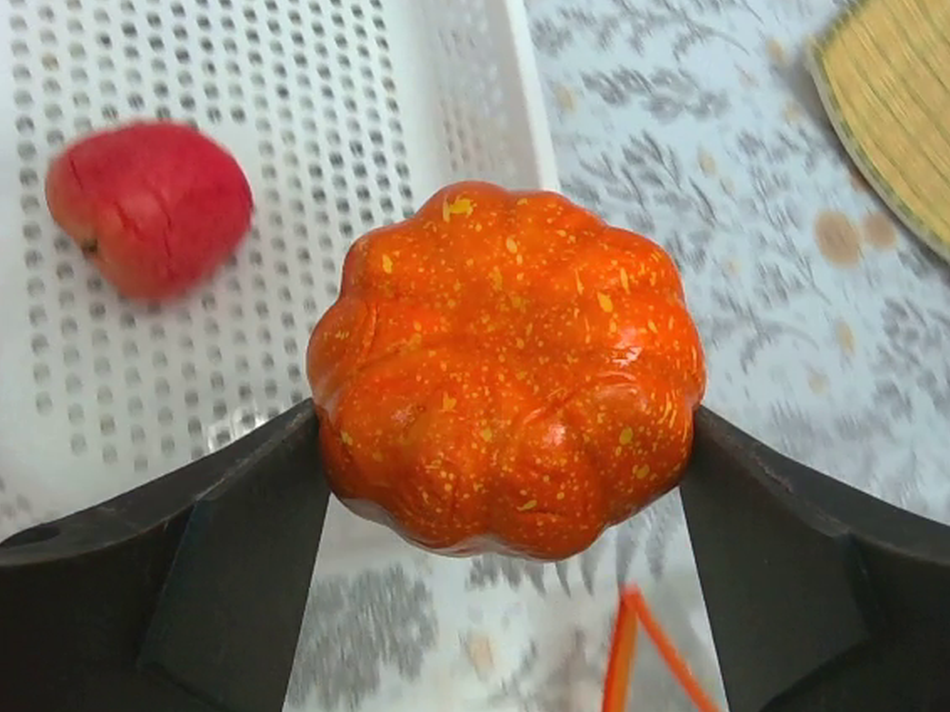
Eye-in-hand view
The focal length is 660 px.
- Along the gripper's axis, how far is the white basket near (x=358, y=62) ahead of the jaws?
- roughly 9.5 in
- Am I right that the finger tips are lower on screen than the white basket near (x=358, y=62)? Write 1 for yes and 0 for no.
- 1
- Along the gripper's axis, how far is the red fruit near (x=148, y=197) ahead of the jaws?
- roughly 4.0 in
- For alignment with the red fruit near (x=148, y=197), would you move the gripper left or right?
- left
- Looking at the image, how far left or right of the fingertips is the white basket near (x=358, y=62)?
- 3.1 in to the left
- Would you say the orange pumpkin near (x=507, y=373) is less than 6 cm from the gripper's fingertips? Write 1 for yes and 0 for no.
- 1
